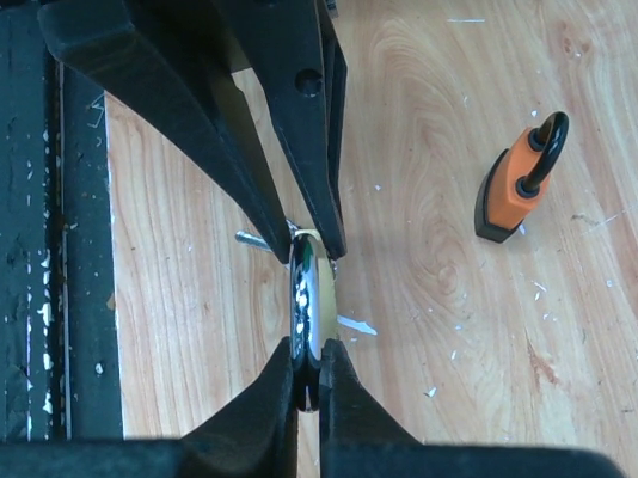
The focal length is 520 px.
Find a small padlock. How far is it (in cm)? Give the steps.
Location: (515, 184)
Edges: (485, 238), (557, 111)
Size in pixels = sqrt((557 - 485)^2 + (238 - 111)^2) = 146 px
Physical size ≈ 7.1 cm
Distance from the camera = focal length * physical size / size in pixels = 520 * 7.1 / 146 = 25.3 cm
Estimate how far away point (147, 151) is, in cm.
27.2
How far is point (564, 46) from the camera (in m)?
0.304
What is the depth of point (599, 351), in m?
0.258
